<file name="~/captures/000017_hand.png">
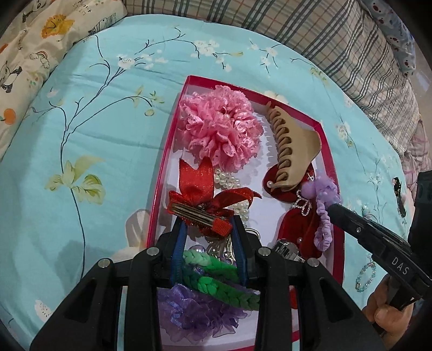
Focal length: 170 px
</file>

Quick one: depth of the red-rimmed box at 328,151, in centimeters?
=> 19.1 centimeters
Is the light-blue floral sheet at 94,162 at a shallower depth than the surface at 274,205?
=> yes
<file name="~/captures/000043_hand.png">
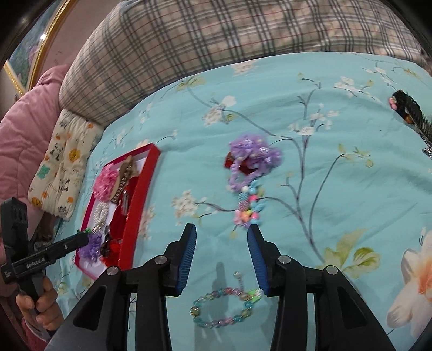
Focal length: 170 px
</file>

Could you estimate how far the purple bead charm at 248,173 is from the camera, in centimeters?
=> 21.5 centimeters
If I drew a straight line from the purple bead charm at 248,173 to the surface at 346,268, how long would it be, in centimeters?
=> 16.3 centimeters
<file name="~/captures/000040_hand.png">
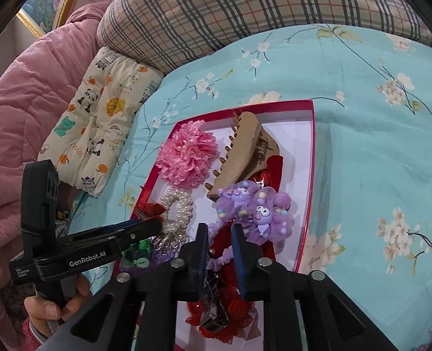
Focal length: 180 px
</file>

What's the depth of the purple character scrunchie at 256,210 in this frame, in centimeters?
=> 12.5 centimeters
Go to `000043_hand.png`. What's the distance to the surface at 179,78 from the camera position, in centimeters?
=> 38.4 centimeters
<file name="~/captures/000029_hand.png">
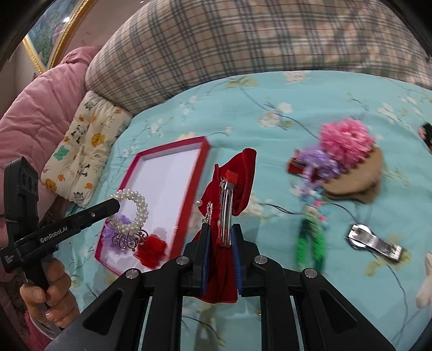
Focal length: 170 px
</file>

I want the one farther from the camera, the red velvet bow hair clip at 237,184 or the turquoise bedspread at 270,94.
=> the turquoise bedspread
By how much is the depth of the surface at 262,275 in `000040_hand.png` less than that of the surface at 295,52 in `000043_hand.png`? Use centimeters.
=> 20.3 centimeters
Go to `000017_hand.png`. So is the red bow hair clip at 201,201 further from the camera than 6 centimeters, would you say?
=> yes
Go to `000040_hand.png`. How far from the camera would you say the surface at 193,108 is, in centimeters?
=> 30.4 centimeters
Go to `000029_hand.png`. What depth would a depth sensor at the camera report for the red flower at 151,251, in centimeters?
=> 22.3 centimeters
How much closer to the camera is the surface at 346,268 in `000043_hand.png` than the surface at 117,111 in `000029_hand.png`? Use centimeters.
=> 43.4 centimeters
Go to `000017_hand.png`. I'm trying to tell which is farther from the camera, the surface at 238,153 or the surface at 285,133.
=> the surface at 285,133
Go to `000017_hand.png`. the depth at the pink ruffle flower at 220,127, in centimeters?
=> 13.5 centimeters
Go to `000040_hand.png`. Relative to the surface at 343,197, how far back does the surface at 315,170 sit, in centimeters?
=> 2.8 centimeters
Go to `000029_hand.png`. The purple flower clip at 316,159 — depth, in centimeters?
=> 19.2 centimeters
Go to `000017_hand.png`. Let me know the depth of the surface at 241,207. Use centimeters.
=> 14.6 centimeters
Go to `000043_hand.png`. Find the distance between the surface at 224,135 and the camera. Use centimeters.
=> 27.6 centimeters
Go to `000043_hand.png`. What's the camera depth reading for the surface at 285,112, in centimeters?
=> 22.4 centimeters
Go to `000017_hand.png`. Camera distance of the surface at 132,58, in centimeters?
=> 17.7 centimeters
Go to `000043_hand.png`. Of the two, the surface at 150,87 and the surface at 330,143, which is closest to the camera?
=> the surface at 330,143
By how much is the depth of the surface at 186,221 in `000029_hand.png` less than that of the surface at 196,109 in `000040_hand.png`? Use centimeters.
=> 5.5 centimeters
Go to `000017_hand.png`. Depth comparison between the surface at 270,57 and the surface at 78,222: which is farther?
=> the surface at 270,57
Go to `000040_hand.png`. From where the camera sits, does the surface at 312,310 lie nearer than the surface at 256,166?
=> yes
